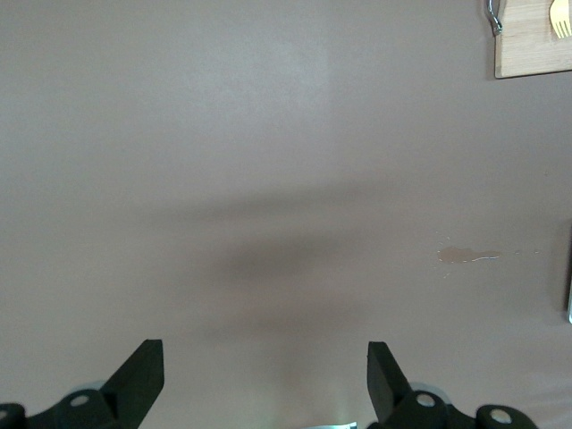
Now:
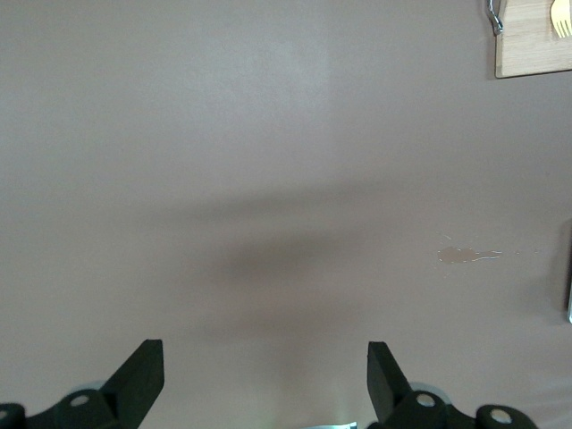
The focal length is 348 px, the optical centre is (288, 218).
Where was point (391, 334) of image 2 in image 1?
[390, 334]
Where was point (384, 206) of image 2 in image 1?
[384, 207]
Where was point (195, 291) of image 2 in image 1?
[195, 291]
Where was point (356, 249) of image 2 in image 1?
[356, 249]
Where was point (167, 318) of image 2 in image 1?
[167, 318]
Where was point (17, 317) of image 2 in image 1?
[17, 317]
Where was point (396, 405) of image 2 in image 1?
on the gripper
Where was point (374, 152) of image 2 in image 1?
[374, 152]
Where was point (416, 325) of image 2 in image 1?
[415, 325]
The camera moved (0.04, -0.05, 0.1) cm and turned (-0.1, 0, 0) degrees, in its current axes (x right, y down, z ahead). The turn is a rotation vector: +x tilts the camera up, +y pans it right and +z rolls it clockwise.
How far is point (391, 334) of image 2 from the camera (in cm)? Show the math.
In image 1: (390, 334)
Lens distortion: small
With the camera's turn undone = (390, 334) rotated by (0.1, 0, 0) degrees = (390, 333)
Shift in x = 390 - 391 = -1 px, too small to triangulate
Estimated depth ~ 61.9 cm
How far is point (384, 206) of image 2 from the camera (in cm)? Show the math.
In image 1: (384, 207)
Lens distortion: small
With the camera's turn undone = (384, 207) rotated by (0.1, 0, 0) degrees = (384, 206)
Shift in x = 384 - 384 = 0 px, too small to triangulate
Estimated depth ~ 55.9 cm
